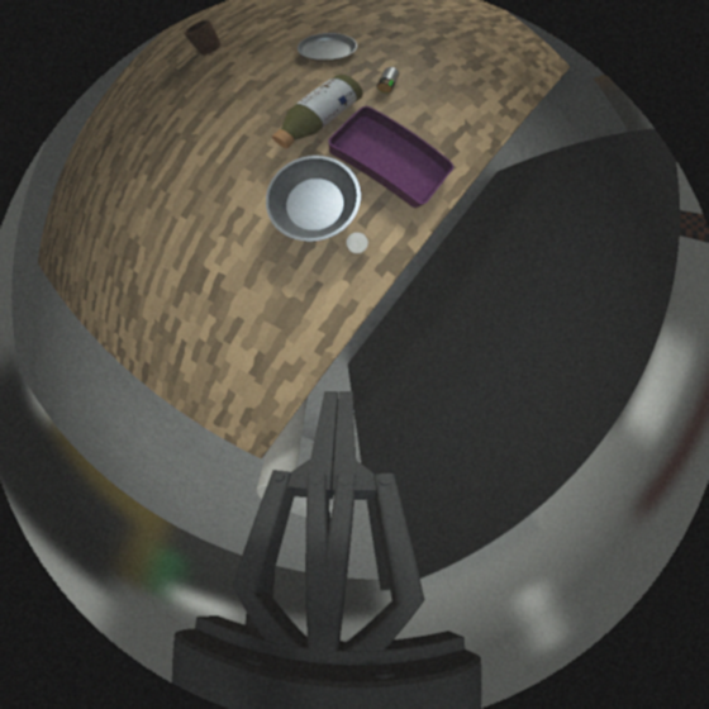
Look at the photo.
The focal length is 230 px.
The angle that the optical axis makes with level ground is 67 degrees.
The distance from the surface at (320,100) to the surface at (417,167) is 168 millimeters.
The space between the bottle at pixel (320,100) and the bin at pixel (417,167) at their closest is 16 millimeters.
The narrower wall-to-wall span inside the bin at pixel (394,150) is 88 millimeters.
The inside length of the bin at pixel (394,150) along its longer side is 154 millimeters.
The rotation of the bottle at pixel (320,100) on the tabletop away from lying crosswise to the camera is 50 degrees.
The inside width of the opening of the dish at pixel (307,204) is 109 millimeters.
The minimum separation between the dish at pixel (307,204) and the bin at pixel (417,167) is 23 millimeters.
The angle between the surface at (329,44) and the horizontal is 2 degrees.
